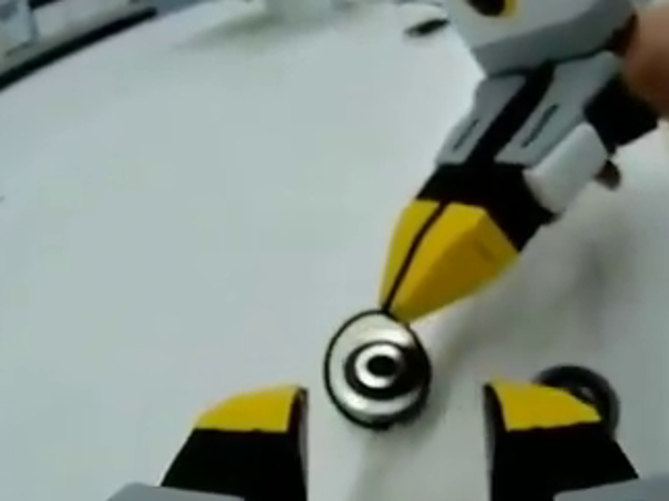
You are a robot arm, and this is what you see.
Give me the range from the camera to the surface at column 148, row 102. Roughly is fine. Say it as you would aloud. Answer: Fifty-one centimetres.
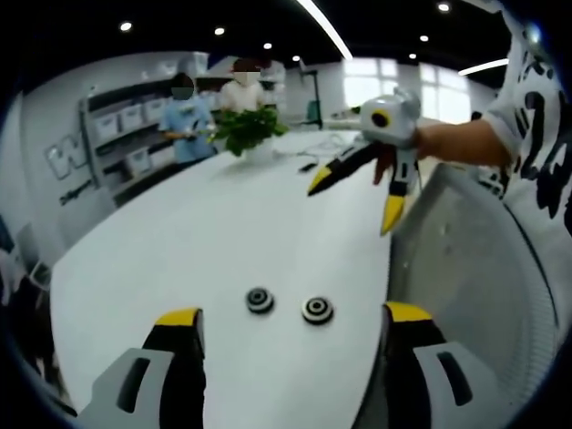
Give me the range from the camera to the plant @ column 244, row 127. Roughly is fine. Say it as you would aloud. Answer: Eighty centimetres.
